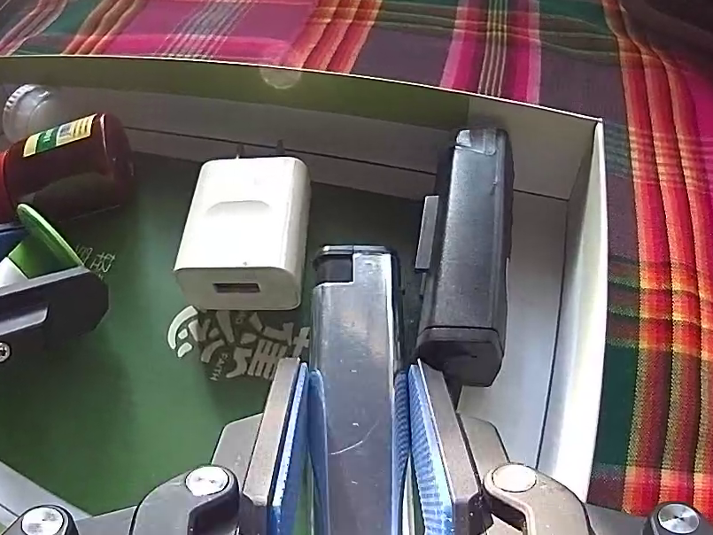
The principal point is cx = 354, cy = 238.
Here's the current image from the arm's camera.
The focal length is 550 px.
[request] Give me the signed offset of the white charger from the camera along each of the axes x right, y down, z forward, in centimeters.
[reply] (-2.8, 0.5, 13.4)
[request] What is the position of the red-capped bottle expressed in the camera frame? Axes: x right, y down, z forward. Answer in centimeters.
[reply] (-8.6, -2.1, 15.2)
